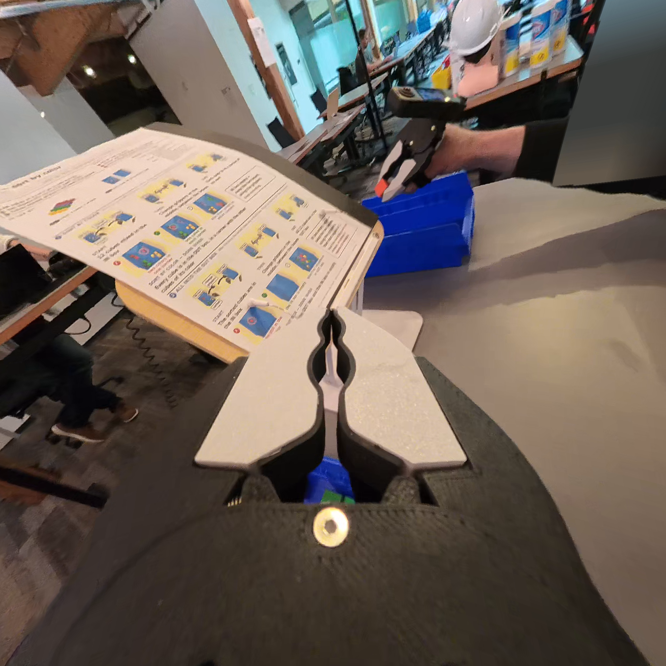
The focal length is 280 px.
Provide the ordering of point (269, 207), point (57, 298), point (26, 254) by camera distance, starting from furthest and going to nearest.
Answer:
point (26, 254)
point (57, 298)
point (269, 207)

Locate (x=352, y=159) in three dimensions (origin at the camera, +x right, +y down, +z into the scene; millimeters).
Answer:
(278, -2502, 4036)

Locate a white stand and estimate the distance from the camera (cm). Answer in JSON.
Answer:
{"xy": [392, 324], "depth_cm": 52.6}

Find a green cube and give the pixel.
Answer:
(335, 497)

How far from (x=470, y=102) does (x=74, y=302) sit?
2.129 meters

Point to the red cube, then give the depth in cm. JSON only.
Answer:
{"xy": [381, 186], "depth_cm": 55.5}

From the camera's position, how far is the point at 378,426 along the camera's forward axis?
71 millimetres

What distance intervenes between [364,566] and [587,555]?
33.7 centimetres

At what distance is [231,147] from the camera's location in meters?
0.442

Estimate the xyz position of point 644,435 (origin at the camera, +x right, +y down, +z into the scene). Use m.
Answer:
(0.315, 0.103, 0.282)

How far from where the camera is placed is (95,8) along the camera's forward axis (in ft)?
12.526

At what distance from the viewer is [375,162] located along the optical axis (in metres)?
3.951

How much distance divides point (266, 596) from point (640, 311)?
1.719 ft

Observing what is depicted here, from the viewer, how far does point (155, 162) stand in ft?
1.304

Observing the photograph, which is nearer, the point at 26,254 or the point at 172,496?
the point at 172,496

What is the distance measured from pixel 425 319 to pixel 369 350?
434mm

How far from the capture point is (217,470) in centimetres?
6.2

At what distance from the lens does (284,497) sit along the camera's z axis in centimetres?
36.7

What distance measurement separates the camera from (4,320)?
3.845ft

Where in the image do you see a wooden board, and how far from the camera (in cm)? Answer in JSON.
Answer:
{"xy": [161, 314], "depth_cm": 28.4}

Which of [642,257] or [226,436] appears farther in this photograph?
[642,257]
